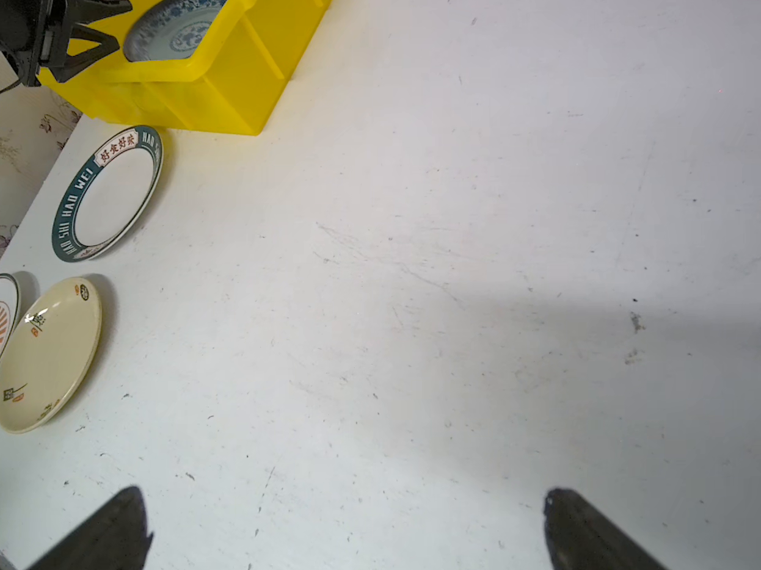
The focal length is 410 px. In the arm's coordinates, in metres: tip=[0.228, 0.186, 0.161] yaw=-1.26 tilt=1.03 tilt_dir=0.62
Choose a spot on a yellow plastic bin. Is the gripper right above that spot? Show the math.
Yellow plastic bin: at (214, 91)
Spot straight below the gripper: (468, 508)
Gap right in the picture ≈ -0.167 m
Gap up in the picture ≈ 0.314 m
Picture right, in the arm's axes = (cos(yaw), sin(yaw)) = (cos(-1.26), sin(-1.26)) = (0.306, -0.952)
Picture up, in the arm's axes = (-sin(yaw), cos(yaw)) = (0.952, 0.306)
Move = gap right * picture right + gap up * picture up = -0.167 * (0.306, -0.952) + 0.314 * (0.952, 0.306) = (0.248, 0.255) m
New position = tip + move = (0.228, 0.186) + (0.248, 0.255) = (0.476, 0.441) m
Length of the move = sqrt(0.248^2 + 0.255^2) = 0.356 m
Lined up (within 0.02 m)? 0.356 >= 0.02, so no
